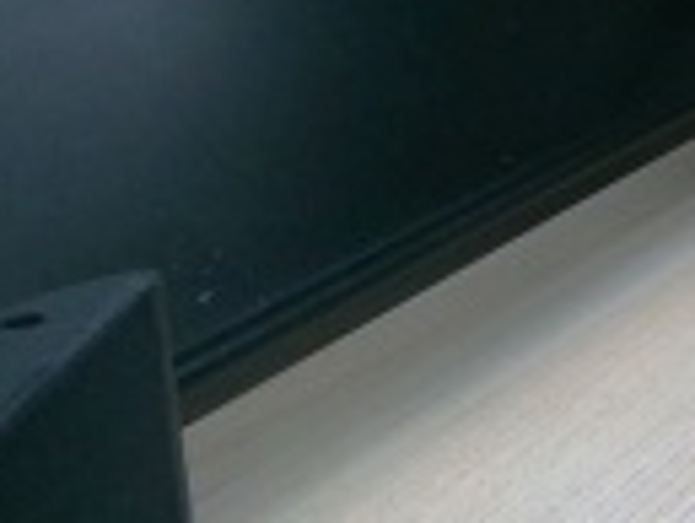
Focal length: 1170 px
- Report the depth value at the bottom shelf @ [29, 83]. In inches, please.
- 11.2 inches
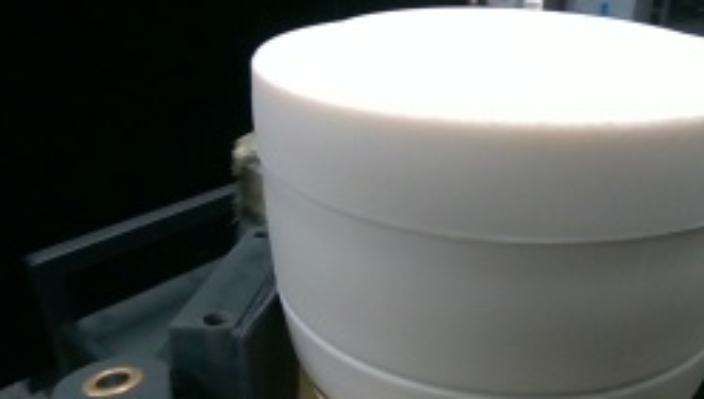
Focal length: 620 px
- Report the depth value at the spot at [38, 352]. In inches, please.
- 52.7 inches
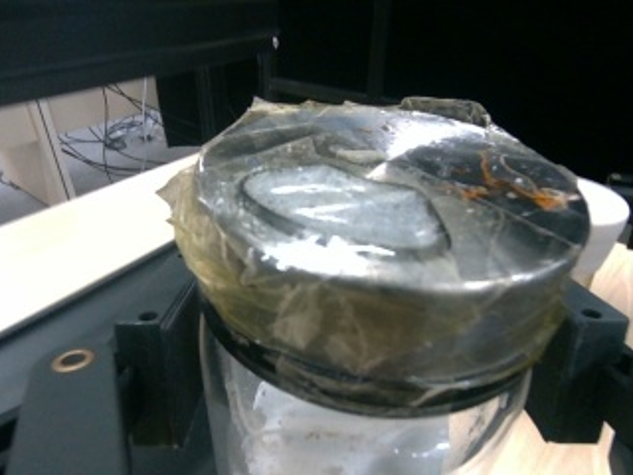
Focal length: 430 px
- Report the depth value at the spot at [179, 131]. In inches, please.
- 66.5 inches
